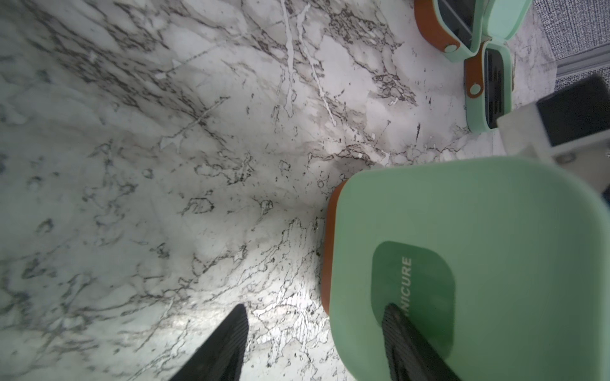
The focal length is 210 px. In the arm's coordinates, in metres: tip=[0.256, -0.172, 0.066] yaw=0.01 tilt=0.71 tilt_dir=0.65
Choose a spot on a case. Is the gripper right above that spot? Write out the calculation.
Case: at (469, 28)
Where the gripper would land: (263, 271)
Error right in the image ~ 0.240 m
Error up in the image ~ 0.217 m
Image right, in the arm's axes = (cos(yaw), sin(yaw)) = (cos(0.01), sin(0.01)) = (1.000, 0.010)
Image up, in the arm's axes = (-sin(yaw), cos(yaw)) = (-0.010, 1.000)
Move = error right * image right + error up * image up = 0.240 * (1.000, 0.010) + 0.217 * (-0.010, 1.000) = (0.238, 0.219) m
Target = tip + move = (0.256, -0.172) + (0.238, 0.219) = (0.494, 0.047) m
Length of the move = sqrt(0.238**2 + 0.219**2) = 0.323 m
Lined up (within 0.02 m)? 0.323 >= 0.02, so no
